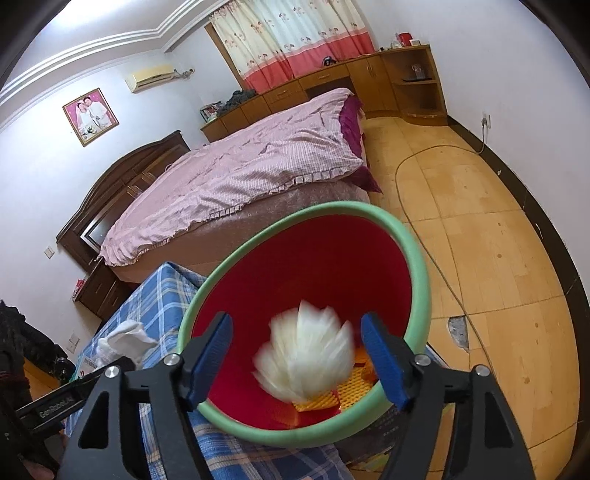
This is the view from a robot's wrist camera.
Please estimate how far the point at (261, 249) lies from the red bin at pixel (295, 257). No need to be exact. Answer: 4 cm.
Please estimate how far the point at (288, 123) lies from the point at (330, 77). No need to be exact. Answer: 168 cm.
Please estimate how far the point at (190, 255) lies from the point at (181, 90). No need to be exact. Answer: 327 cm.
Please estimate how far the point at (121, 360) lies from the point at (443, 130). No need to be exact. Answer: 229 cm.
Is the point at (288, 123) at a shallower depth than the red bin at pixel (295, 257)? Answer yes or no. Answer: No.
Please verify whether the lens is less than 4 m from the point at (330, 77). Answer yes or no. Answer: Yes.
